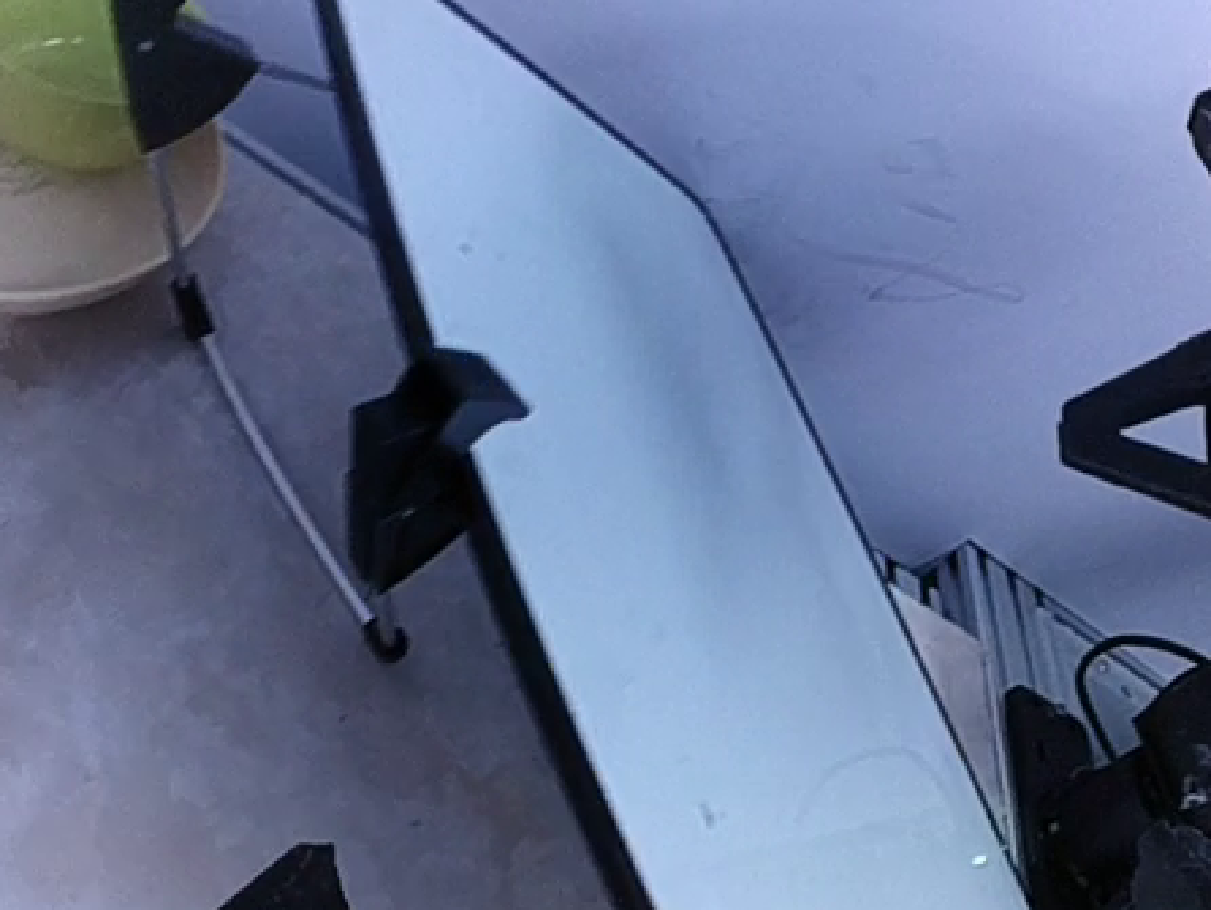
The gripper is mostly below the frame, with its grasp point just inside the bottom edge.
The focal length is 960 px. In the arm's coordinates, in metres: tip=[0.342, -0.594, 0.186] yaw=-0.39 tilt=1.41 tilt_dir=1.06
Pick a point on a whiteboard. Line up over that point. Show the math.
Whiteboard: pixel (772, 791)
Spot straight below the gripper: below the image
Error right in the image ≈ 0.074 m
Error up in the image ≈ 0.081 m
Image right, in the arm's axes = (cos(yaw), sin(yaw)) = (cos(-0.39), sin(-0.39)) = (0.925, -0.380)
Image up, in the arm's axes = (-sin(yaw), cos(yaw)) = (0.380, 0.925)
Move = error right × image right + error up × image up = 0.074 × (0.925, -0.380) + 0.081 × (0.380, 0.925) = (0.099, 0.047) m
Target = tip + move = (0.342, -0.594) + (0.099, 0.047) = (0.441, -0.547) m
Distance to move = √(0.099² + 0.047²) = 0.110 m
Lined up before moving (within 0.02 m)? 0.110 ≥ 0.02, so no
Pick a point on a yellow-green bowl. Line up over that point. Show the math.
Yellow-green bowl: pixel (42, 44)
Spot straight below the gripper: below the image
Error right in the image ≈ -0.255 m
Error up in the image ≈ 0.302 m
Image right, in the arm's axes = (cos(yaw), sin(yaw)) = (cos(-0.39), sin(-0.39)) = (0.925, -0.380)
Image up, in the arm's axes = (-sin(yaw), cos(yaw)) = (0.380, 0.925)
Move = error right × image right + error up × image up = -0.255 × (0.925, -0.380) + 0.302 × (0.380, 0.925) = (-0.121, 0.376) m
Target = tip + move = (0.342, -0.594) + (-0.121, 0.376) = (0.221, -0.218) m
Distance to move = √((-0.121)² + 0.376²) = 0.395 m
Lined up before moving (within 0.02 m)? 0.395 ≥ 0.02, so no
